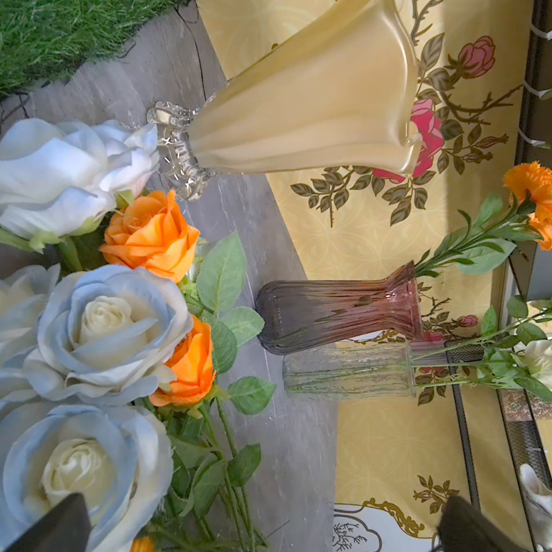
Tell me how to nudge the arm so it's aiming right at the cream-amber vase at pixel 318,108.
Right by 46 mm and up by 94 mm
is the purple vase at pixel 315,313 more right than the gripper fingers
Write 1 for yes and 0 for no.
1
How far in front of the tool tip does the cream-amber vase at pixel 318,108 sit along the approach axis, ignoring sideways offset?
248 mm
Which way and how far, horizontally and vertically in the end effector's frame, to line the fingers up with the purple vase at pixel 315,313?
Right by 77 mm and down by 134 mm
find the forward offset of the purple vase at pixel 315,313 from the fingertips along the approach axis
372 mm
